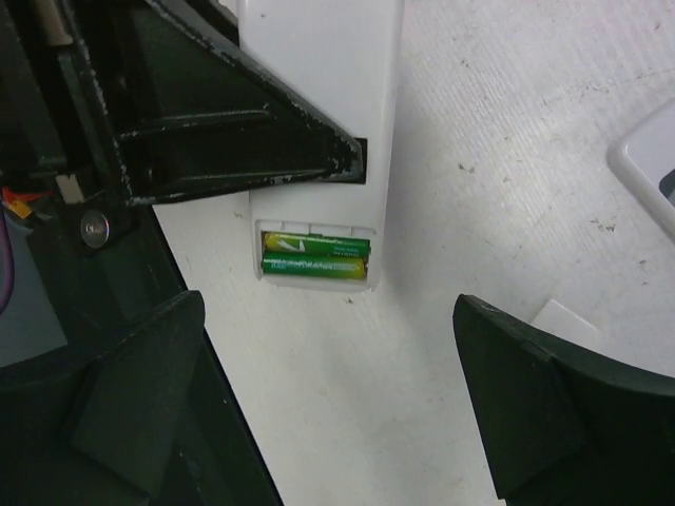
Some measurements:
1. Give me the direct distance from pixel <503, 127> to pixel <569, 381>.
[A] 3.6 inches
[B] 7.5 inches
[B]
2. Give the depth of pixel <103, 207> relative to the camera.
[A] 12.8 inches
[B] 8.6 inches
[A]
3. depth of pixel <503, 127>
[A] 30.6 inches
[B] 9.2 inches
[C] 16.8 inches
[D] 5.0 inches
[B]
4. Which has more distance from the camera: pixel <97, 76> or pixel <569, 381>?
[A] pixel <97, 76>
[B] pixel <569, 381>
[A]
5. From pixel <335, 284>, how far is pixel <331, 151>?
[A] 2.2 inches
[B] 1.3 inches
[A]
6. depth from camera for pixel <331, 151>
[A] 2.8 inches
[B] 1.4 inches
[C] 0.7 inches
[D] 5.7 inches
[D]
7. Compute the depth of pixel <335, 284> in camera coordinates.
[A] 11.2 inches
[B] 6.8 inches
[B]
